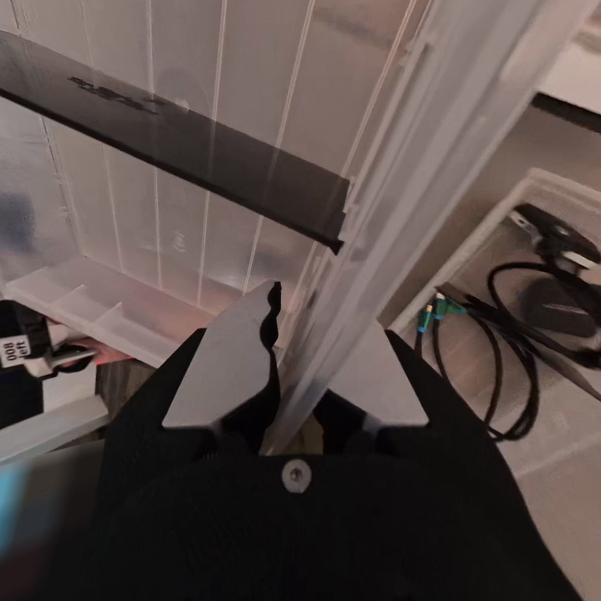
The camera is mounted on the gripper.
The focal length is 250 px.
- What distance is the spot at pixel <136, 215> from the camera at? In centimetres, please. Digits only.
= 17.0
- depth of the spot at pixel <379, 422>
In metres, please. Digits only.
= 0.064
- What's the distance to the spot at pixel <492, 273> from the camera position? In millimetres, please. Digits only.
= 310
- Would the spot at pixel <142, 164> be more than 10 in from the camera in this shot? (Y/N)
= N
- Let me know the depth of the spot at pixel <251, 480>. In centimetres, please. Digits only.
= 4.9
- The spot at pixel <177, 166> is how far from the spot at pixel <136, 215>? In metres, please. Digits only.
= 0.113
